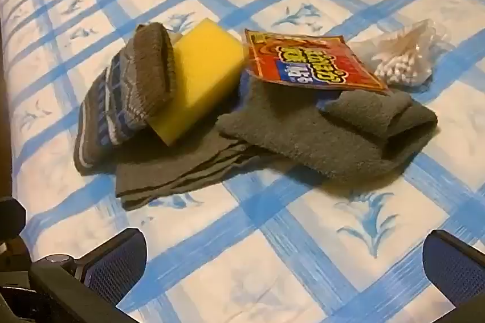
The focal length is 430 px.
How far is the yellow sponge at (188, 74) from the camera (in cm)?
39.0
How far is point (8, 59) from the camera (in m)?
0.587
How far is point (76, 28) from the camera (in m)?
0.578
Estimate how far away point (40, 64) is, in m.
0.539
